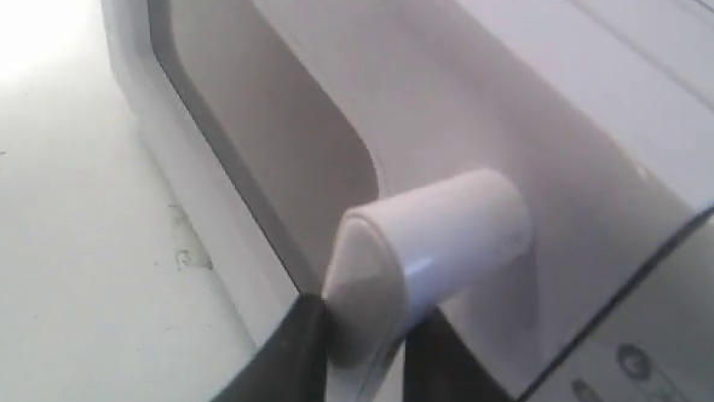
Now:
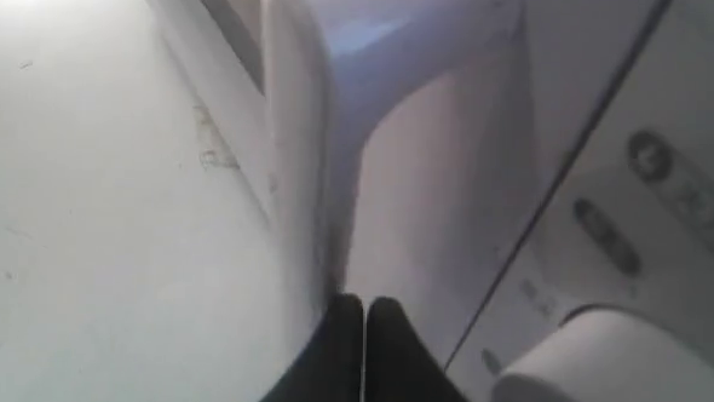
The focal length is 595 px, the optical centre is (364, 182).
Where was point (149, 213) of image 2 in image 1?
[104, 289]
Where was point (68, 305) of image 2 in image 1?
[15, 381]
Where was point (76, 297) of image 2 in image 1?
[25, 373]
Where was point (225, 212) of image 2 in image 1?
[180, 290]
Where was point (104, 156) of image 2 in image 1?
[62, 231]
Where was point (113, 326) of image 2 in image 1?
out of view
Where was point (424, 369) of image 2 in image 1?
on the gripper
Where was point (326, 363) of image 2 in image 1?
on the gripper
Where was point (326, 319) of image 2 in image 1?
on the gripper
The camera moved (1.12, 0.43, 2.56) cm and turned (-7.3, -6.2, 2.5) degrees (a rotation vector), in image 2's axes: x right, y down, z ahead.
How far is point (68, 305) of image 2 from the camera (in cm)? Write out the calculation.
In image 1: (15, 381)
Lens distortion: small
Corrected for the turn = (15, 381) rotated by (7.3, 6.2, -2.5) degrees = (113, 304)
Shift in x = 113 - 68 = 45 px
Pixels from centre = 113 - 364 = -251 px
Depth = (focal length × move right - pixels from centre × move ahead) / shift = (595 × 1.12 - (-251) × 2.56) / 45 = (666.4 - (-642.56)) / 45 = 1308.96 / 45 = 29.1 cm
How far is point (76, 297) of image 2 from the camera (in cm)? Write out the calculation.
In image 1: (25, 373)
Lens distortion: small
Corrected for the turn = (25, 373) rotated by (7.3, 6.2, -2.5) degrees = (121, 297)
Shift in x = 121 - 76 = 45 px
Pixels from centre = 121 - 364 = -243 px
Depth = (focal length × move right - pixels from centre × move ahead) / shift = (595 × 1.12 - (-243) × 2.56) / 45 = (666.4 - (-622.08)) / 45 = 1288.48 / 45 = 28.6 cm
